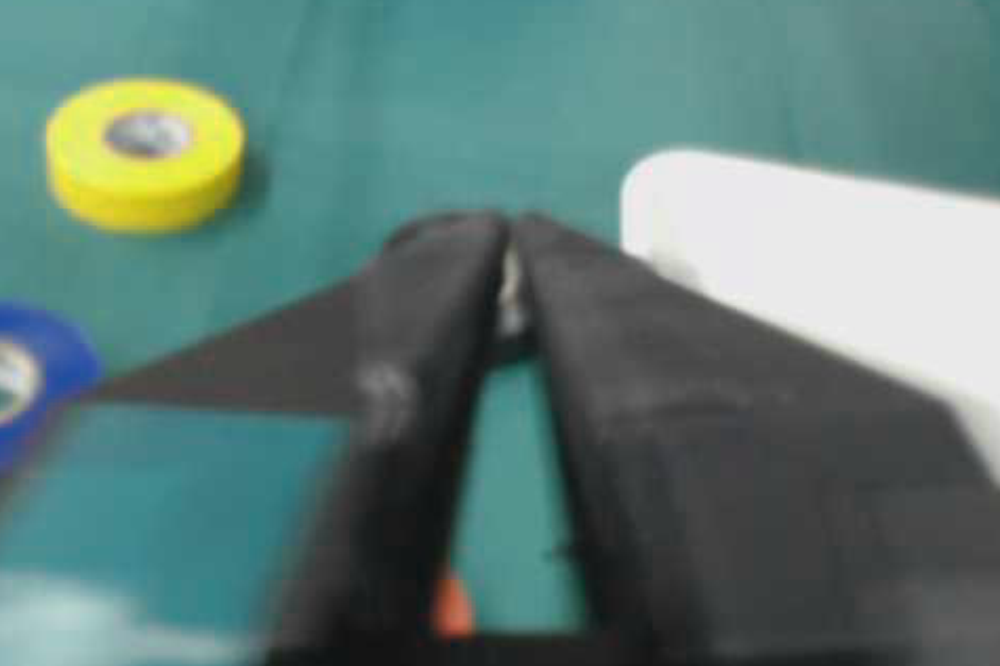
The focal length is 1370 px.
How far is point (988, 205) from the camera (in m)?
0.54
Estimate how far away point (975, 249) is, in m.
0.55
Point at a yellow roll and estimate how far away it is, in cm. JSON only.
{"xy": [142, 152], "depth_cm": 55.2}
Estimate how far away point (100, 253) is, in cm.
51.1
